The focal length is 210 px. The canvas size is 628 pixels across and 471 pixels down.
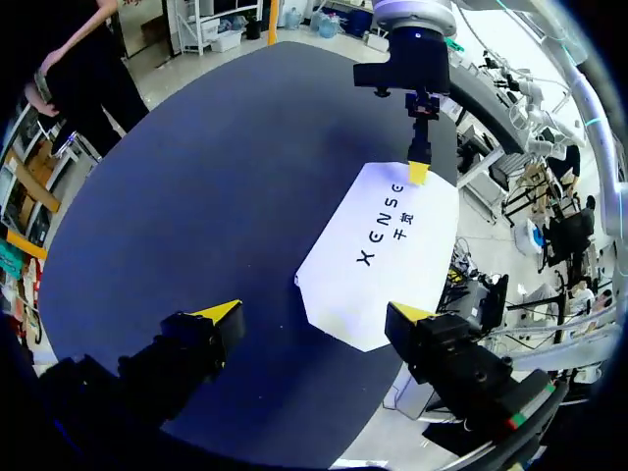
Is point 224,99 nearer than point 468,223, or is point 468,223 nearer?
point 224,99

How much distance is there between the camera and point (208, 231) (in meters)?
0.251

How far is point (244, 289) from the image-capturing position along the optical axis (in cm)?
23.5

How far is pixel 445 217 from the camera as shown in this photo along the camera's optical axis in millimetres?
220

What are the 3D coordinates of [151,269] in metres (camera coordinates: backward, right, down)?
(-0.215, -0.225, 0.053)

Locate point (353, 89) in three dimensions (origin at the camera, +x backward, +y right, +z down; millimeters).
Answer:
(-429, 96, -355)

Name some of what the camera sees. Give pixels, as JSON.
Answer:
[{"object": "box", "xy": [383, 255]}]

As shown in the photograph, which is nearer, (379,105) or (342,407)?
(342,407)

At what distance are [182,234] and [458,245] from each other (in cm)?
163.3

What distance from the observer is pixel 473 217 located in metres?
1.420

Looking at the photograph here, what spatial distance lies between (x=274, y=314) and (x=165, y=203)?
0.744 ft

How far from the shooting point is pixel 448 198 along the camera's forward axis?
23.1 centimetres

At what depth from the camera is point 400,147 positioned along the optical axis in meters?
0.375

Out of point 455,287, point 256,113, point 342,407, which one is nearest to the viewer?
point 342,407

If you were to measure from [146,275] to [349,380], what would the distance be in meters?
0.308

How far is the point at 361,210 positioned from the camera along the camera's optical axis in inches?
10.21

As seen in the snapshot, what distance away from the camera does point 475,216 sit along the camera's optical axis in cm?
143.3

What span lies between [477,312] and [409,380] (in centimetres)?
50.0
